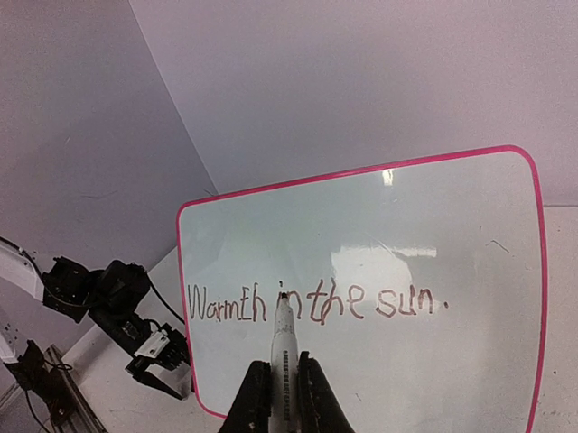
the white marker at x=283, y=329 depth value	11.4 centimeters.
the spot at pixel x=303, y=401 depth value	6.9 centimeters.
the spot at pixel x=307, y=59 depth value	63.7 centimeters.
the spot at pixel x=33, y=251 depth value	63.7 centimeters.
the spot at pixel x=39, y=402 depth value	49.5 centimeters.
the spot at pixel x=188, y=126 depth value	101.5 centimeters.
